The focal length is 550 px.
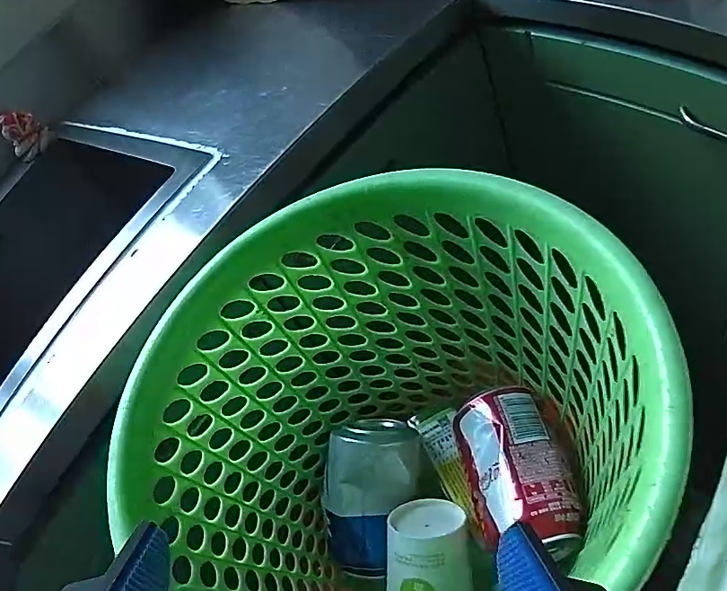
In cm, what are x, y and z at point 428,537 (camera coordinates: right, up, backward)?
(4.3, -15.1, -32.3)

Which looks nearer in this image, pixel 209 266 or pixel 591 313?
pixel 591 313

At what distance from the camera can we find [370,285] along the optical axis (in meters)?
0.35

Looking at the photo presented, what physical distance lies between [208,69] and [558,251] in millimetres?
457

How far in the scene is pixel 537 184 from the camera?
2.166 ft

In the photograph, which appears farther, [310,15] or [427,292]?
[310,15]

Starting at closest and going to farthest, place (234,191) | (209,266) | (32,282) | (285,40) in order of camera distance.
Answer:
(209,266)
(234,191)
(285,40)
(32,282)

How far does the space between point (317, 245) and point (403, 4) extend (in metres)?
0.32

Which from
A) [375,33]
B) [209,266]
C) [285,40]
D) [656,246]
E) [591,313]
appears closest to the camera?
[591,313]

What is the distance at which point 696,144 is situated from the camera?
1.454 ft

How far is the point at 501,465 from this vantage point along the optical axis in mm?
315

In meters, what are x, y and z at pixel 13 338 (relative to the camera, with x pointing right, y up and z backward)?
(-0.476, -0.042, -0.647)

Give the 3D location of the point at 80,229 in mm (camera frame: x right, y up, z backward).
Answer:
(-380, 102, -680)

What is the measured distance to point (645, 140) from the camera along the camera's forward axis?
0.49 m

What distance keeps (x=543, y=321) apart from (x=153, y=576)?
0.26 meters

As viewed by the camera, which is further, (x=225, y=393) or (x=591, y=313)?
(x=225, y=393)

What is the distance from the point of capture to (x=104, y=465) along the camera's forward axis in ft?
1.20

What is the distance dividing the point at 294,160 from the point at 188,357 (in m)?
0.18

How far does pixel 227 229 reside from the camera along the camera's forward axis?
15.20 inches

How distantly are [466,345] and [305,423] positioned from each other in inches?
4.95

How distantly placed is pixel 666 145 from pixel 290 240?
393 millimetres

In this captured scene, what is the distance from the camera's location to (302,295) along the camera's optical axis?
33.9 centimetres

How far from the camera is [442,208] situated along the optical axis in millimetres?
295
